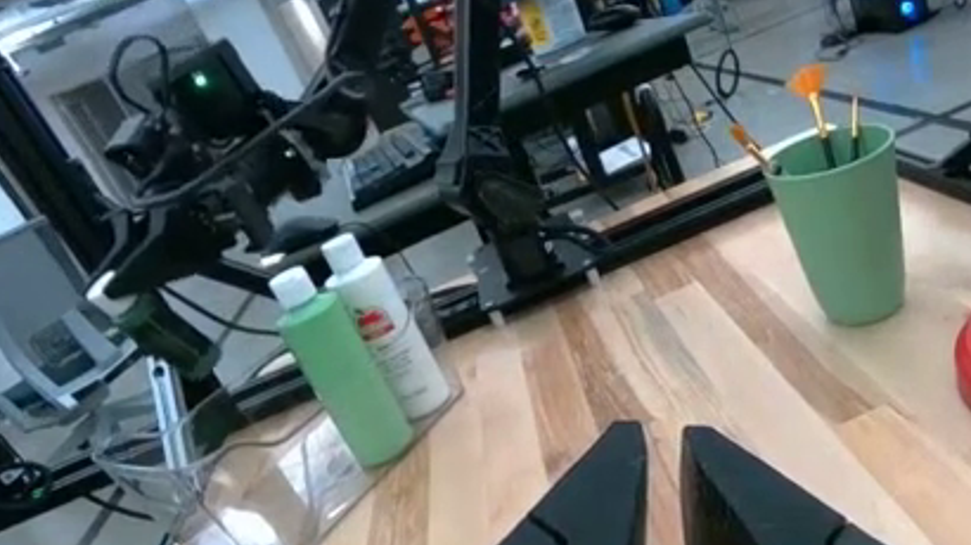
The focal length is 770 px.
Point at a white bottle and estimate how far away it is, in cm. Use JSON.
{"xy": [384, 344], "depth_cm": 62.0}
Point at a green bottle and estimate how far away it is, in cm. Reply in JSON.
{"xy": [344, 387], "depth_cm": 58.8}
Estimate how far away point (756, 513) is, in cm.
7.6
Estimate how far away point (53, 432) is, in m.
2.682
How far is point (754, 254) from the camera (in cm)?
71.7
